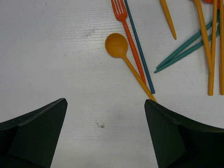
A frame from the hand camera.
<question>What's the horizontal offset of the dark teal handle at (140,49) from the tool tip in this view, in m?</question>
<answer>0.059 m right.</answer>
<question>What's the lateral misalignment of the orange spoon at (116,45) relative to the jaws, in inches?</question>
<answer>0.6 in right.</answer>
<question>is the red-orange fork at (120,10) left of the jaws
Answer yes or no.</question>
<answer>No.</answer>
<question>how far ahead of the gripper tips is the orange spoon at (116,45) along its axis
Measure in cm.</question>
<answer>13.5 cm.</answer>
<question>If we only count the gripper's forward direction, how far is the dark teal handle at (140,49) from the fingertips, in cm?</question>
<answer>13.4 cm.</answer>
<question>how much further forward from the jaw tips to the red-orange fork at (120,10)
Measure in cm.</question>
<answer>18.2 cm.</answer>
